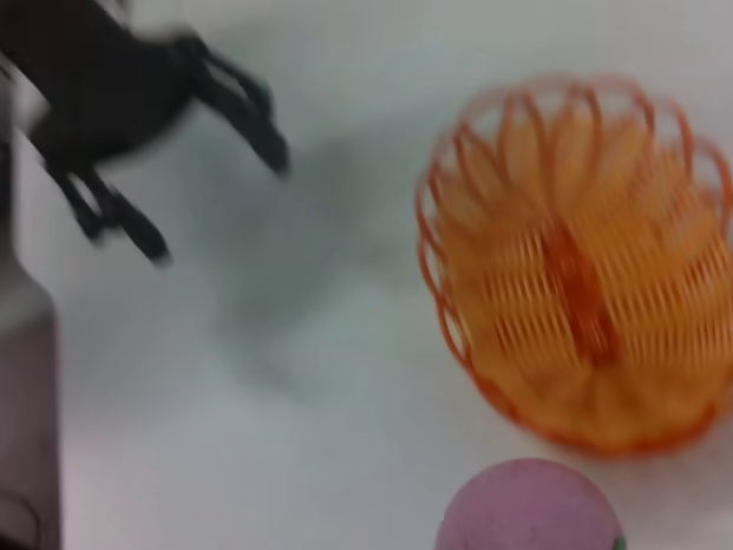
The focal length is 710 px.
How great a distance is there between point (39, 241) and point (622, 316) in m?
0.334

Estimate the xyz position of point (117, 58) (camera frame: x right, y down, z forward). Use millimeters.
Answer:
(-119, -103, 346)

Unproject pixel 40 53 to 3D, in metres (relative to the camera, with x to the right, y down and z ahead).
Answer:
(-0.157, -0.107, 0.351)

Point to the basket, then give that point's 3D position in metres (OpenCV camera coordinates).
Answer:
[587,257], at (0.100, -0.008, 0.322)

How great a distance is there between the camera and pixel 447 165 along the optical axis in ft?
1.178

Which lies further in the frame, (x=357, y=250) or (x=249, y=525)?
(x=357, y=250)

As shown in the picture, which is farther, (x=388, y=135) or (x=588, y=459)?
(x=388, y=135)

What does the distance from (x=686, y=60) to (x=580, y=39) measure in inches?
2.37

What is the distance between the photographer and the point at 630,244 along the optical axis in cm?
31.5

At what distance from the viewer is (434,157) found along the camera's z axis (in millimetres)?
391

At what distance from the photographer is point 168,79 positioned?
1.107 ft

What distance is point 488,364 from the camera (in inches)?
11.91

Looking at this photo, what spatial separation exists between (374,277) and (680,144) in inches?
6.52

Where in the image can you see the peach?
[528, 511]

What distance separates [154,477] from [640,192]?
0.828 ft

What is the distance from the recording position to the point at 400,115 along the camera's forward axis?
41.8cm

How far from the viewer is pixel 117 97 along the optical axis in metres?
0.335

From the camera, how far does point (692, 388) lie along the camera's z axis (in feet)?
0.895

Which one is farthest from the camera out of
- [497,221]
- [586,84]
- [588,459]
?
[586,84]
